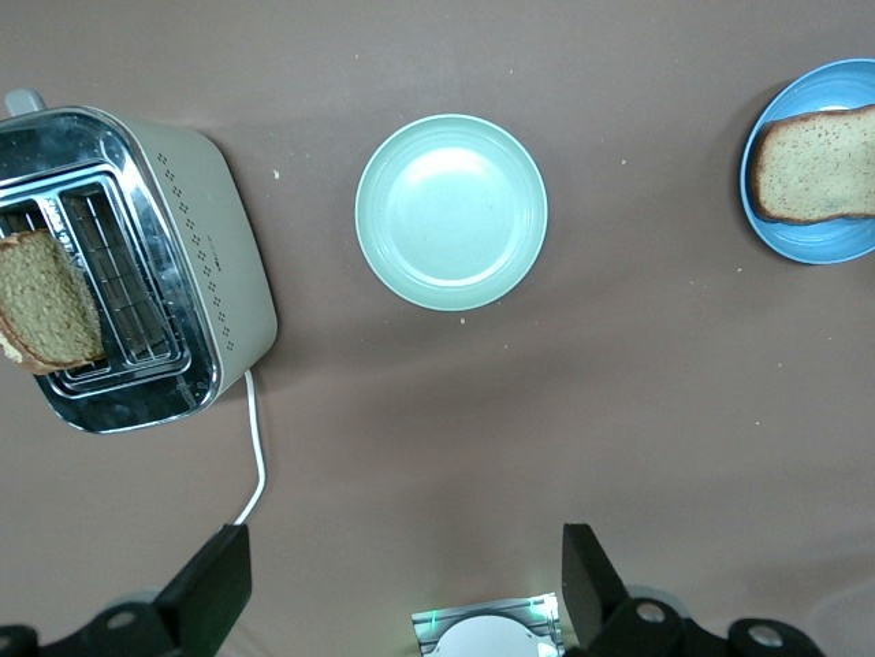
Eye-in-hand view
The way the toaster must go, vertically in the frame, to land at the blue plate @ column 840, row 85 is up.
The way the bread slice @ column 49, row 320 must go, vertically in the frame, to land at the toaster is up.
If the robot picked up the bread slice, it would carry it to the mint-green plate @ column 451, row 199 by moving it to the right in the frame.
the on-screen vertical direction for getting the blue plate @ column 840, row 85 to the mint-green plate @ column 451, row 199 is down
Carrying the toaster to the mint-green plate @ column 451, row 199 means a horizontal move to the right in the frame.
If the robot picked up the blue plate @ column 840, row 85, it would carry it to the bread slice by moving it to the left in the frame.
